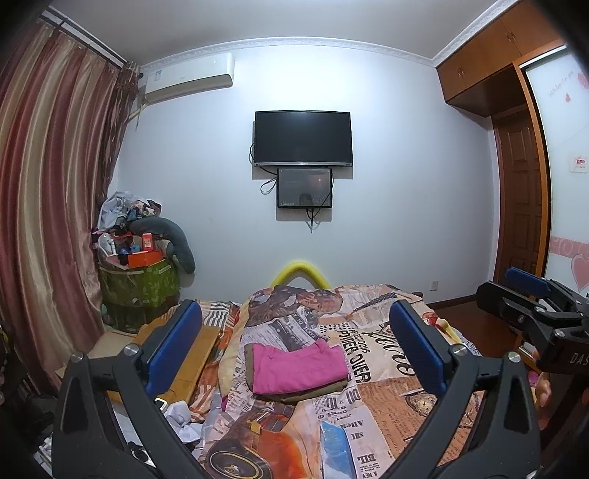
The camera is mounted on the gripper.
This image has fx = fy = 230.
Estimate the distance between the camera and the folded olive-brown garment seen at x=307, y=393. 0.47 meters
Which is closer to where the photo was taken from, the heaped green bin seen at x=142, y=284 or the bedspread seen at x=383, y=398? the bedspread
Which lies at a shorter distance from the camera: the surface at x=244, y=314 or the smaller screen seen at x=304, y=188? the surface at x=244, y=314
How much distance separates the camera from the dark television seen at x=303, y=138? 1.55 meters
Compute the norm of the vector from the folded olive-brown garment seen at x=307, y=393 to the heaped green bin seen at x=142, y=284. 1.33 meters
